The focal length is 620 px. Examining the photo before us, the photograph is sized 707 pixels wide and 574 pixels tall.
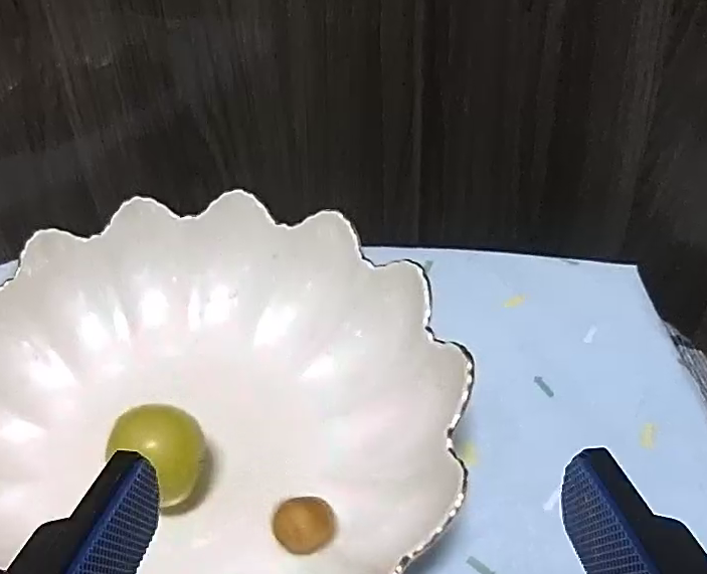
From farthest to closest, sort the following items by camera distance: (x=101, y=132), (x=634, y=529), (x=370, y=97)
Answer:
(x=370, y=97) > (x=101, y=132) > (x=634, y=529)

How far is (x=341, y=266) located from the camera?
0.332 metres

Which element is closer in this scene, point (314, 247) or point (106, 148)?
point (314, 247)

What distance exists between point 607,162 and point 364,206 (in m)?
0.295

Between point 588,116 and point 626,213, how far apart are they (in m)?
0.077

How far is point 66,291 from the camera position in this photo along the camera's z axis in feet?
1.106

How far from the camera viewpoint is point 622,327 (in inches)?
13.87

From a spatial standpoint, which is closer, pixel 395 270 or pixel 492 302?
pixel 395 270

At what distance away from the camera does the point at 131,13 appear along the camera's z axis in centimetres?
42.1

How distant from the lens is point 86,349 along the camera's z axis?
0.339 meters

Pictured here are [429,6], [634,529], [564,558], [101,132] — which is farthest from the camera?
[429,6]

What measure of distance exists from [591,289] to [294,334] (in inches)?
7.56

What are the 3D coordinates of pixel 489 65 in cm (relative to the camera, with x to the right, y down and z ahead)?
(11.6, -19.0, 50.0)

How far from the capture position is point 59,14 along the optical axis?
0.393 m

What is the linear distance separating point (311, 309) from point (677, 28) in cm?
28.2

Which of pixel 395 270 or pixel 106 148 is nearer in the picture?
pixel 395 270

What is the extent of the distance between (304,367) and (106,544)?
0.818 feet

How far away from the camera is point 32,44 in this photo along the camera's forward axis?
15.53 inches

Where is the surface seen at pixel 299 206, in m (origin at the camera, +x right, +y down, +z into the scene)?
(-0.054, -0.080, 0.615)

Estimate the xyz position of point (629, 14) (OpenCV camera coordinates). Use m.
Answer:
(0.180, -0.179, 0.350)

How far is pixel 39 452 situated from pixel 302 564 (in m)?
0.157

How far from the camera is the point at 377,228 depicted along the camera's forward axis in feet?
2.260

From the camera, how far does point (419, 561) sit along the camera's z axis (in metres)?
0.258
